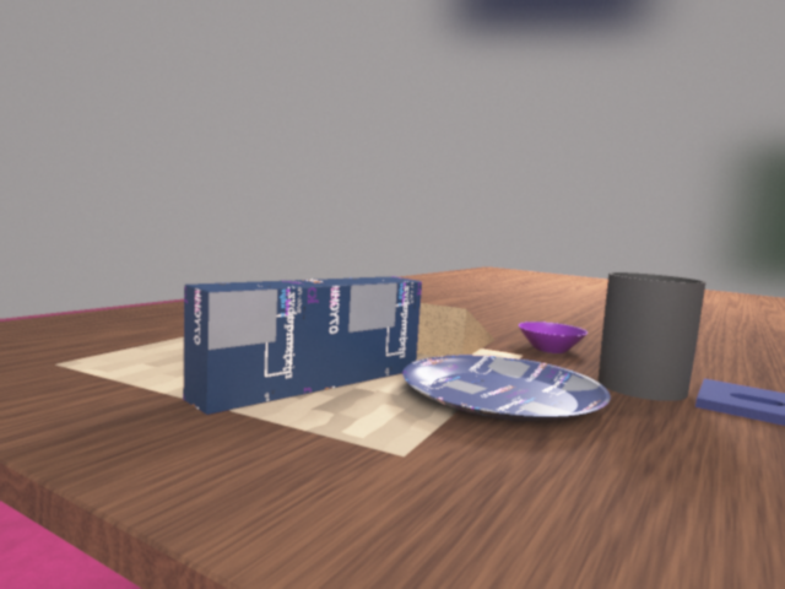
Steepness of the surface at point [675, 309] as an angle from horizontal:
90 degrees
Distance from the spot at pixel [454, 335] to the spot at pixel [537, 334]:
12.7 cm
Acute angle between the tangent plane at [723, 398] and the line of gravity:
88 degrees
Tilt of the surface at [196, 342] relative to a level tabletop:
90 degrees
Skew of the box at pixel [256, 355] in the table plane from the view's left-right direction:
44 degrees
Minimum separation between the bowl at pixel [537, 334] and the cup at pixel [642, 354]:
7.8 cm
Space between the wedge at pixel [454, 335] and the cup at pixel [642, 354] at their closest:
15.1 cm
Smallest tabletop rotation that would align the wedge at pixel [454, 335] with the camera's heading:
25 degrees
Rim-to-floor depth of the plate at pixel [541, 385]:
1.3 cm
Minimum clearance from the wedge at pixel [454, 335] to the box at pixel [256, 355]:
6.3 cm
